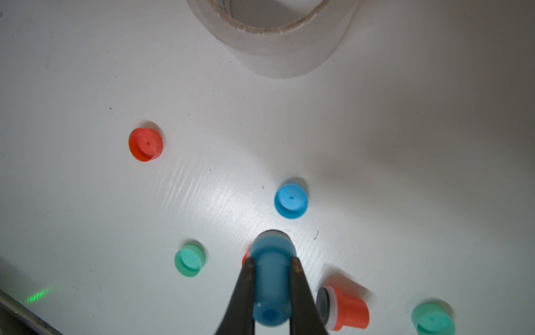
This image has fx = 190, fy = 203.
Q: In a Cartesian frame with y pointing up over the image, would subtracting the y of the blue stamp from the y of the blue cap near (290, 200) give a positive or negative number?
[A] negative [B] positive
A: B
Q: Discarding the one that sits lower in the picture, which of the blue cap near (290, 200) or the blue stamp is kept?
[A] the blue stamp [B] the blue cap
A: B
Q: In the OpenGL convention, where the camera looks down the negative z axis, which object has a z value nearer to zero, the blue cap near (290, 200) or the blue stamp?
[A] the blue stamp [B] the blue cap
A: A
Q: To touch the blue stamp, would the camera have to travel farther than the blue cap near (290, 200) is from it?
[A] yes [B] no
A: B
